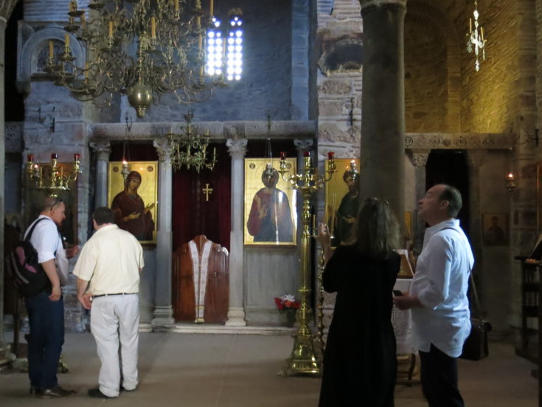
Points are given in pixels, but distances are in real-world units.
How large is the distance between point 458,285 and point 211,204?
7798mm

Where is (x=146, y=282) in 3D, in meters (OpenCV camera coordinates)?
(-2.22, 1.41, 11.28)

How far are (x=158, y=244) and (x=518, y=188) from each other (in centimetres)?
614

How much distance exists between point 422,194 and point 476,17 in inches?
151

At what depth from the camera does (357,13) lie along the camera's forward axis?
10693mm

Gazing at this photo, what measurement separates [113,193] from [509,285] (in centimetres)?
702

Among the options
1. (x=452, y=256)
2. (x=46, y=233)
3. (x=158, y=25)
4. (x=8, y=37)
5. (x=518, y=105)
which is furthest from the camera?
(x=8, y=37)

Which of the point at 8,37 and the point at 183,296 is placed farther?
the point at 8,37

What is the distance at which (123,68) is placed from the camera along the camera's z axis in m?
7.00

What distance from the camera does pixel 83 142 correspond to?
11.0 metres

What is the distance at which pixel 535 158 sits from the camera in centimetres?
1038

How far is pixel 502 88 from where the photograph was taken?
445 inches

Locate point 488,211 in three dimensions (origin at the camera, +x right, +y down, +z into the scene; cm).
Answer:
(365, 13, 1076)

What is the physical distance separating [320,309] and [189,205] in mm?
4962

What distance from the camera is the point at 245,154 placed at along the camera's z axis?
1125 cm

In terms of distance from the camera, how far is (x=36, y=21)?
434 inches

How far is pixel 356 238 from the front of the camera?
3.39 m

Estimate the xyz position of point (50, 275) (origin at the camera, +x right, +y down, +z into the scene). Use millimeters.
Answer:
(-2104, 682, 6012)

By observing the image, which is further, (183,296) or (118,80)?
(183,296)

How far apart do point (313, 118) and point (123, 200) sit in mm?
3787

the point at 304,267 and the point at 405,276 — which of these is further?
the point at 304,267

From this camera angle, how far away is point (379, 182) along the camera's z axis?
626cm

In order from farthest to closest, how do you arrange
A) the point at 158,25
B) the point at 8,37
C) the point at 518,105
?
the point at 8,37 → the point at 518,105 → the point at 158,25
